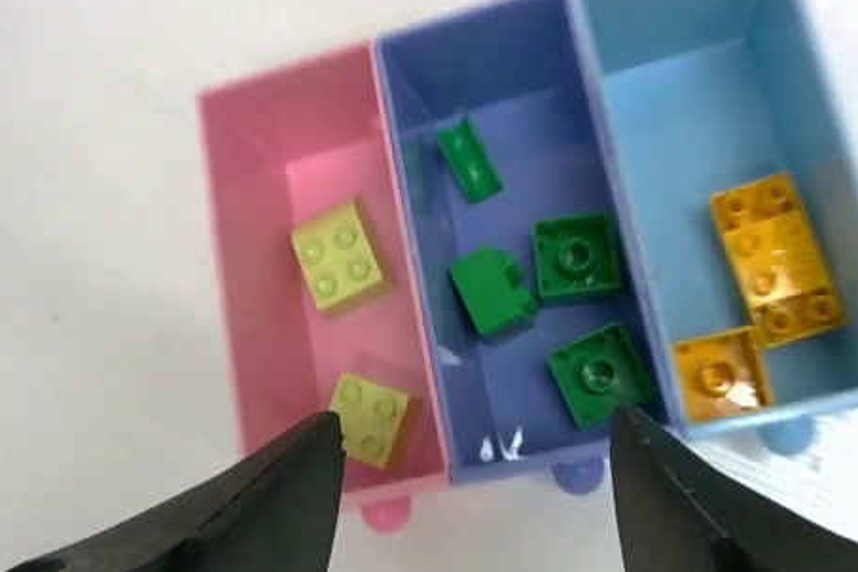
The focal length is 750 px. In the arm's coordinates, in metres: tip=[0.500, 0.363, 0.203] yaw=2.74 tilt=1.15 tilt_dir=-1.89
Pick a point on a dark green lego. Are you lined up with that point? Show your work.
Dark green lego: at (576, 249)
Going straight down, the gripper lands at: (536, 466)
Error right in the picture ~ 0.012 m
Error up in the picture ~ 0.089 m
Picture right, in the arm's axes = (cos(yaw), sin(yaw)) = (cos(2.74), sin(2.74)) = (-0.920, 0.391)
Picture up, in the arm's axes = (-sin(yaw), cos(yaw)) = (-0.391, -0.920)
Move = error right * picture right + error up * picture up = 0.012 * (-0.920, 0.391) + 0.089 * (-0.391, -0.920) = (-0.046, -0.077) m
Target = tip + move = (0.500, 0.363) + (-0.046, -0.077) = (0.454, 0.286) m
Length of the move = sqrt((-0.046)**2 + (-0.077)**2) = 0.090 m
Lined up (within 0.02 m)? 0.090 >= 0.02, so no
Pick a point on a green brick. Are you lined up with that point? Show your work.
Green brick: at (487, 277)
Going straight down, the gripper lands at: (536, 466)
Error right in the picture ~ -0.022 m
Error up in the picture ~ 0.075 m
Picture right, in the arm's axes = (cos(yaw), sin(yaw)) = (cos(2.74), sin(2.74)) = (-0.920, 0.391)
Picture up, in the arm's axes = (-sin(yaw), cos(yaw)) = (-0.391, -0.920)
Move = error right * picture right + error up * picture up = -0.022 * (-0.920, 0.391) + 0.075 * (-0.391, -0.920) = (-0.009, -0.078) m
Target = tip + move = (0.500, 0.363) + (-0.009, -0.078) = (0.491, 0.285) m
Length of the move = sqrt((-0.009)**2 + (-0.078)**2) = 0.079 m
Lined up (within 0.02 m)? 0.079 >= 0.02, so no
